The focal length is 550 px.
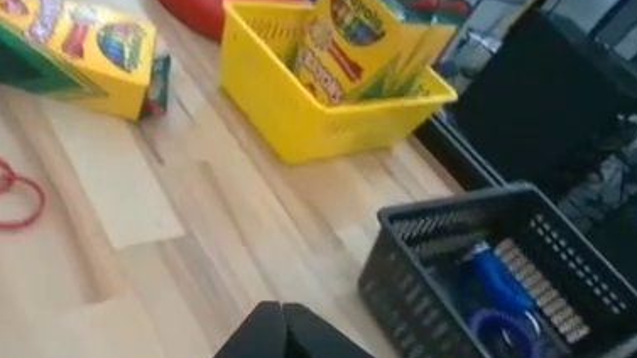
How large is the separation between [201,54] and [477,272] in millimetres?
251

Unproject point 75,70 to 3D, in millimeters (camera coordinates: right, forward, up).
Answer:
(-137, 297, 62)

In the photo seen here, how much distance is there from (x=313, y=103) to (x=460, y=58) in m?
3.00

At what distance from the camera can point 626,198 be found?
2.38 metres

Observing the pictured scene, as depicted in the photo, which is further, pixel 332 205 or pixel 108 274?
pixel 332 205

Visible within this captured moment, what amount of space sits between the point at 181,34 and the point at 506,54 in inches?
91.60

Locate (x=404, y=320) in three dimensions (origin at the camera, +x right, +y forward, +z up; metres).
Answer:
(0.043, 0.281, -0.072)

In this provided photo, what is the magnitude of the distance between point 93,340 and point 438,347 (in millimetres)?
159

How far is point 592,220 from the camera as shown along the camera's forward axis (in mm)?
2460

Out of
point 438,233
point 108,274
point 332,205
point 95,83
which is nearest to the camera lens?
point 108,274

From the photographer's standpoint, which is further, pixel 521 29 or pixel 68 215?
pixel 521 29

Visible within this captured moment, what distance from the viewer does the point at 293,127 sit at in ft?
1.13

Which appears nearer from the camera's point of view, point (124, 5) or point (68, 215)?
point (68, 215)

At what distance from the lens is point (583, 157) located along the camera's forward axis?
7.703 feet

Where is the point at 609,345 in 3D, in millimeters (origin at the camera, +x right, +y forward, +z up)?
(162, 325, -94)

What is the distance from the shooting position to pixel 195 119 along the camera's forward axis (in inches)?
14.06

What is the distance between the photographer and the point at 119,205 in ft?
0.90

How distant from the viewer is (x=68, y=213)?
0.829ft

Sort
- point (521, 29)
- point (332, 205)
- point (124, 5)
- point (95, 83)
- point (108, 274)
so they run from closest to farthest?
point (108, 274)
point (95, 83)
point (332, 205)
point (124, 5)
point (521, 29)

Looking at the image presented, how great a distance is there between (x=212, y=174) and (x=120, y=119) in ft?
0.21

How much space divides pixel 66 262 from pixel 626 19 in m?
3.04

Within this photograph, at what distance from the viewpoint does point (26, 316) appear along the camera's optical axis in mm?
205

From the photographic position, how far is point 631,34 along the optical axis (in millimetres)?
2812
